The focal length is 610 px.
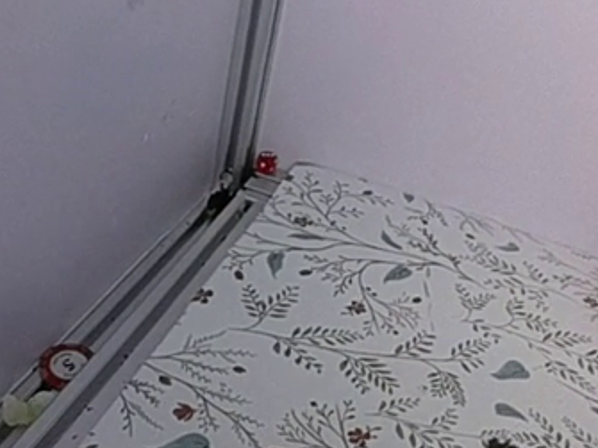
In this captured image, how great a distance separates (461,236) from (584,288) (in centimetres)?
12.3

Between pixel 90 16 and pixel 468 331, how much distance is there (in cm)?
32.5

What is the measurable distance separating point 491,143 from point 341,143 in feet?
0.470

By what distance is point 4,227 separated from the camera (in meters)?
0.292

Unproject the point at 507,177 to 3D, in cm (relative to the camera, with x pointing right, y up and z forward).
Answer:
(19.7, 4.1, 55.1)

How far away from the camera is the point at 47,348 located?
1.228 ft

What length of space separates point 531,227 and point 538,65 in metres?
0.157

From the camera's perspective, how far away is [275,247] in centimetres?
46.5

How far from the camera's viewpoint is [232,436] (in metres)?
0.308

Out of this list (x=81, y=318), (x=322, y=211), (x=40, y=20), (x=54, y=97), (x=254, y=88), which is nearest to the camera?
(x=40, y=20)

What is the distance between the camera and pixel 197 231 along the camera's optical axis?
52.9 cm

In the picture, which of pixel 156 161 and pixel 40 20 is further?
pixel 156 161

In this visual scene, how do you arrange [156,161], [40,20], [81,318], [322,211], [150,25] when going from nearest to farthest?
[40,20]
[150,25]
[81,318]
[156,161]
[322,211]

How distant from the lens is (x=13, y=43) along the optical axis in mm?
248

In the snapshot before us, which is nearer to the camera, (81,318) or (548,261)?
(81,318)

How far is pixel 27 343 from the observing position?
13.74 inches

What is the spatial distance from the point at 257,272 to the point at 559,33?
1.067 feet

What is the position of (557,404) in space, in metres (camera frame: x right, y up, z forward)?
(0.174, -0.121, 0.373)

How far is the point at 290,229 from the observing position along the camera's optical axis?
1.609ft

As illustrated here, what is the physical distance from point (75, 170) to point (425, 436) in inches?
10.13

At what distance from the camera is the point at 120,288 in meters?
0.442

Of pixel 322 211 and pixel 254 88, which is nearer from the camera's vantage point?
pixel 322 211

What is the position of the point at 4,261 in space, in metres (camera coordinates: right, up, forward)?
(-0.157, -0.022, 0.300)
